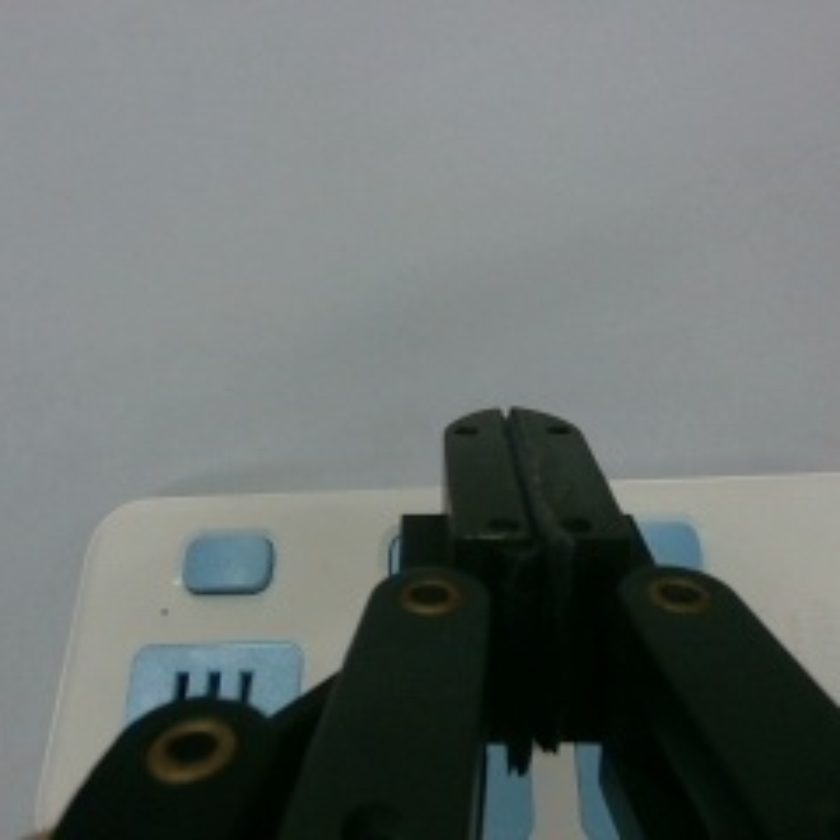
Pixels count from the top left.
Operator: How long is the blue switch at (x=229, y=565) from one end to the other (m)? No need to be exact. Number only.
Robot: 0.02
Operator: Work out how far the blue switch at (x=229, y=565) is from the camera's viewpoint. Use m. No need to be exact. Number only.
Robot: 0.15
